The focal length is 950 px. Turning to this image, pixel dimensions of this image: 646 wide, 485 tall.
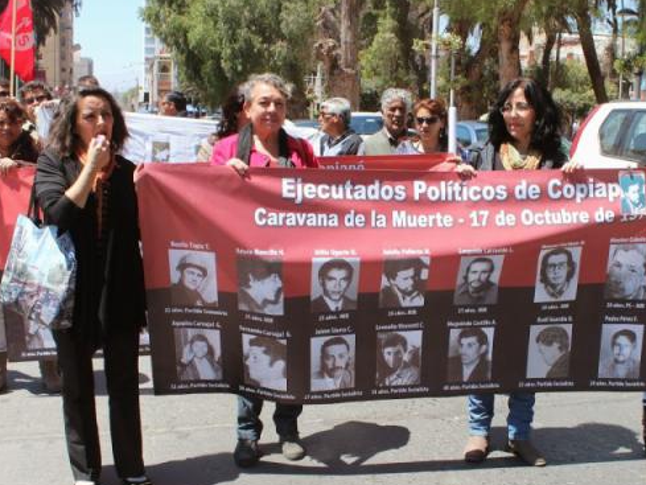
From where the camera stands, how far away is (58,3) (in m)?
60.6

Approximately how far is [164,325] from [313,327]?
0.71 m

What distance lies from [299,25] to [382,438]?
38666 millimetres

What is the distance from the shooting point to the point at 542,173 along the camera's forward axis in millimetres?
4683

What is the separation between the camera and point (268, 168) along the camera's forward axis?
15.1 ft

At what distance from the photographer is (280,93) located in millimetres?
4875

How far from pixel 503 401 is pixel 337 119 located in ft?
10.6

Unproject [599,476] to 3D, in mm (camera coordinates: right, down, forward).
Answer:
(1378, 1170, 4680)

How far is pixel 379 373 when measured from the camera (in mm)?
4703

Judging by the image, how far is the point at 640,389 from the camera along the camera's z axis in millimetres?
4801

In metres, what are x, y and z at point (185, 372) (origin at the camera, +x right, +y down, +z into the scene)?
(-0.66, 0.63, 4.70)

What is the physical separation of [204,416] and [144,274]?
61.2 inches

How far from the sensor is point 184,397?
6.34 meters

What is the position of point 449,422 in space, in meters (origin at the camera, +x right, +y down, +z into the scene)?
(0.75, 1.06, 5.59)

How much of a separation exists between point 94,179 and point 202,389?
46.7 inches

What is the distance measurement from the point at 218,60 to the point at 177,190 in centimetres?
4322

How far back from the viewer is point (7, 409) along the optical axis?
6089 mm

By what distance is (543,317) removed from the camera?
4721mm

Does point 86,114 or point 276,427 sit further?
point 276,427
